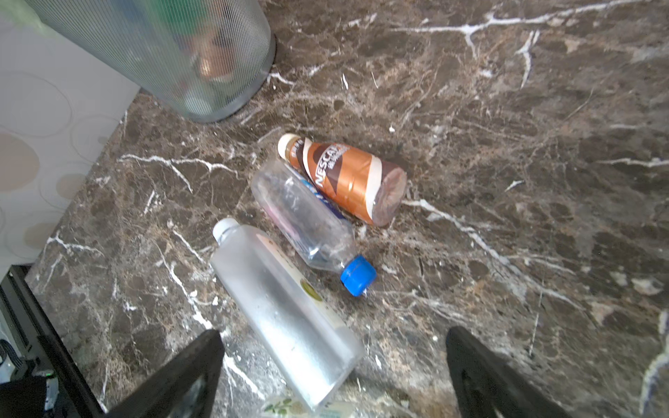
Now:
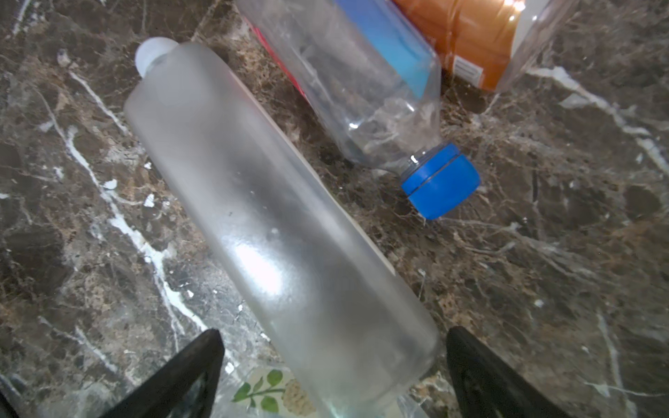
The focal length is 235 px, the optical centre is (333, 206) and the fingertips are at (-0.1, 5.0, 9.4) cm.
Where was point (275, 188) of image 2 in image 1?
[278, 289]
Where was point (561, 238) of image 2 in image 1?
[440, 296]
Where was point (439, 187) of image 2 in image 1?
[353, 279]
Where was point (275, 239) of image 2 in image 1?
[277, 317]
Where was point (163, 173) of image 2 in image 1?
[225, 285]
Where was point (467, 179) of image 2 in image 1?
[365, 274]
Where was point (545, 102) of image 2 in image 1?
[419, 219]
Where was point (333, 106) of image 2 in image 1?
[302, 244]
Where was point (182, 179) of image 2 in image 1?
[235, 289]
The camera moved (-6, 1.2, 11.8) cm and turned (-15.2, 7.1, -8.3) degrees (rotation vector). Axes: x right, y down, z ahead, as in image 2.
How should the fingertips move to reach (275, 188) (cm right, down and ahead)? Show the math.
In image 1: (278, 289)
Lens distortion: small, but non-square pixels can throw off triangulation
Depth by eye ≈ 10.0 cm
Right of the camera = (x - centre x) · depth / focal length = (275 - 333) · 10.0 / 235 = -2.5 cm
Down from the camera = (y - centre y) · depth / focal length = (188 - 206) · 10.0 / 235 = -0.8 cm
Offset = (right, down, depth) - fingertips = (-2.5, -0.8, 10.0) - (-0.1, 5.0, 9.4) = (-2.4, -5.8, 0.6) cm
Between the fingers? no
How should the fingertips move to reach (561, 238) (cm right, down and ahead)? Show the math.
In image 1: (440, 296)
Lens distortion: small
Without the rotation = (440, 296) rotated by (15.2, -7.1, 8.3) degrees = (393, 238)
Shift in x = 393 - 561 = -168 px
Pixels from centre = 393 - 333 = 60 px
Depth = (focal length · move right - pixels from centre · move ahead) / shift = (235 · (-6) - 60 · 11.8) / (-168) = (-1410 - 708) / (-168) = -2118 / (-168) = 12.6 cm
Right of the camera = (x - centre x) · depth / focal length = (561 - 333) · 12.6 / 235 = 12.2 cm
Down from the camera = (y - centre y) · depth / focal length = (238 - 206) · 12.6 / 235 = 1.7 cm
Offset = (right, down, depth) - fingertips = (12.2, 1.7, 12.6) - (-0.1, 5.0, 9.4) = (12.3, -3.3, 3.2) cm
Between the fingers? no
